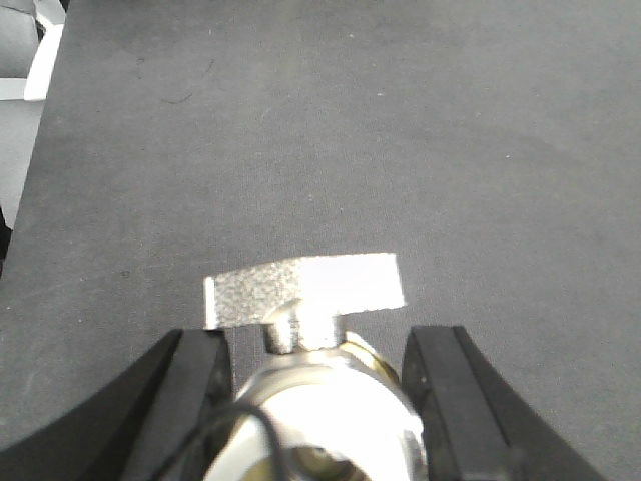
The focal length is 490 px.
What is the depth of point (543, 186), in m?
0.554
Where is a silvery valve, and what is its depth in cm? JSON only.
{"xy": [298, 296], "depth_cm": 10.3}
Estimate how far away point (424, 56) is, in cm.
67.4
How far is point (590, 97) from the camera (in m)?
0.622
